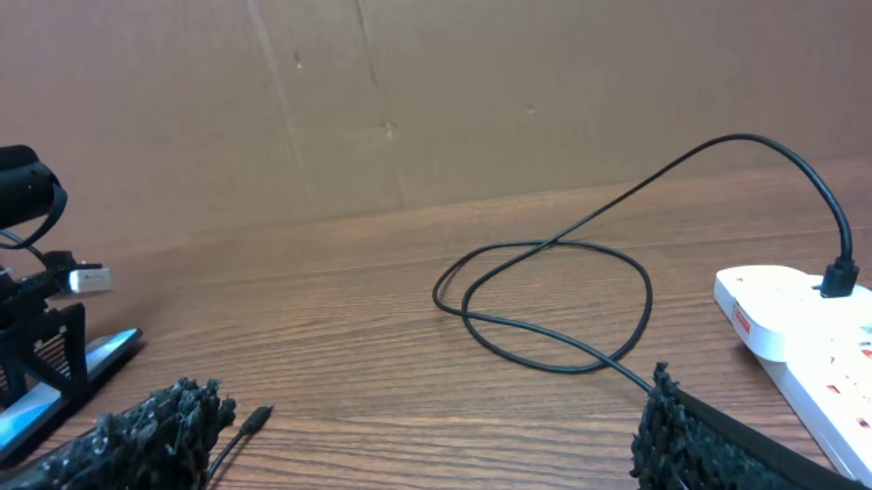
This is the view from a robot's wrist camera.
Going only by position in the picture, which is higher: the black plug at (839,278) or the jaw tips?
the black plug at (839,278)
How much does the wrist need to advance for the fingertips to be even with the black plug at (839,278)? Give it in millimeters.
164 millimeters
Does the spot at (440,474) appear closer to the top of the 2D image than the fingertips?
no
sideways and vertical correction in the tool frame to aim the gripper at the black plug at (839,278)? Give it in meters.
right: 0.247 meters, down: 0.059 meters
